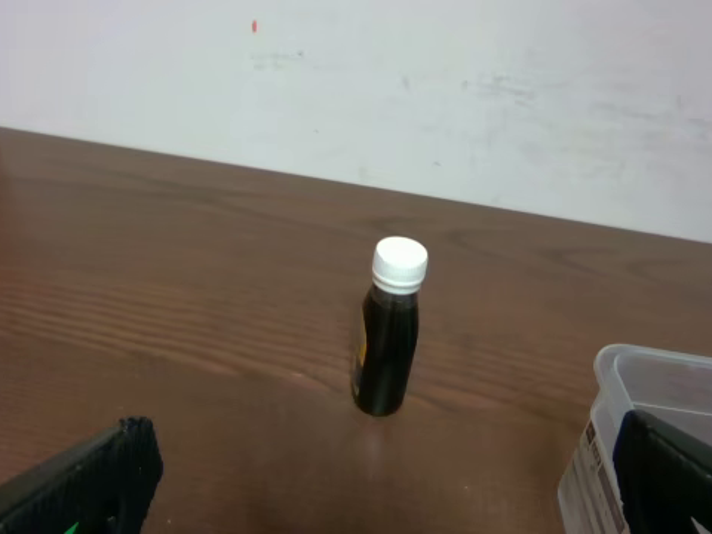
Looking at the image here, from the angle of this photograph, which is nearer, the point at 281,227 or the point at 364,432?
the point at 364,432

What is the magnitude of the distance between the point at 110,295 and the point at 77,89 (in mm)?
371

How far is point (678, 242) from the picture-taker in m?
0.587

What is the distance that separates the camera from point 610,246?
0.554m

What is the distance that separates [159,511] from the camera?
9.60 inches

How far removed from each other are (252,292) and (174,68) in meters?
0.338

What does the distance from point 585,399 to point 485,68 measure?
0.369 m

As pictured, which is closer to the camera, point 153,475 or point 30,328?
point 153,475

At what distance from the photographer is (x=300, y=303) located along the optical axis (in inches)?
15.79

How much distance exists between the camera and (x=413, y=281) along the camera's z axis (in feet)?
0.859

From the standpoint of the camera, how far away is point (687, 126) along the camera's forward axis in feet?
1.724

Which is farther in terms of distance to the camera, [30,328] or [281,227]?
[281,227]

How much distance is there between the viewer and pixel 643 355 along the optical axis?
0.744 ft

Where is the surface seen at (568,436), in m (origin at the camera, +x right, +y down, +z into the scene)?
(0.140, 0.112, 0.309)

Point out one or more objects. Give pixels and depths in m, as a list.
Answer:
- white cap [399,264]: 0.258 m
- white wall [417,89]: 0.551 m

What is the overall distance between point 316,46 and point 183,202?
0.751ft

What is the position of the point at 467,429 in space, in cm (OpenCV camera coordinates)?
(7.2, 10.5, 30.7)

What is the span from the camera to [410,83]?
54.9 cm
